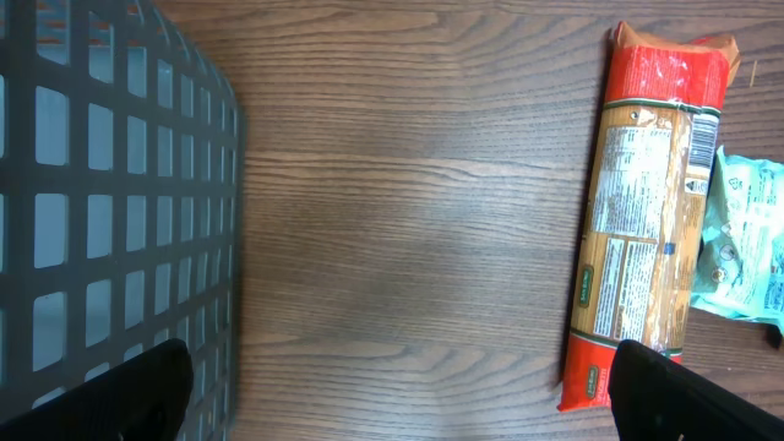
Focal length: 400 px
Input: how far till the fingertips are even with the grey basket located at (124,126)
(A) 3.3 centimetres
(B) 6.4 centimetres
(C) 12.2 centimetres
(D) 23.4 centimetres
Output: C
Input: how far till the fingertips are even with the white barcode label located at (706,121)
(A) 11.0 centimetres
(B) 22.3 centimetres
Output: B
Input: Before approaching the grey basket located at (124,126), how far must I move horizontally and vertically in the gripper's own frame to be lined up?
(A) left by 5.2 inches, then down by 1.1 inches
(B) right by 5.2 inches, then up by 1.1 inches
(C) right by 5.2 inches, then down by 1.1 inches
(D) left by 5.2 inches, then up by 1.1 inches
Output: D
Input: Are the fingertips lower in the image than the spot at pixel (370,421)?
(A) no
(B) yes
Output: A
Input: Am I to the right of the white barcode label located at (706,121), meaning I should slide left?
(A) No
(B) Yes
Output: A
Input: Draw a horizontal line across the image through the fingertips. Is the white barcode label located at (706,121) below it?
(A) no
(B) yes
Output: A
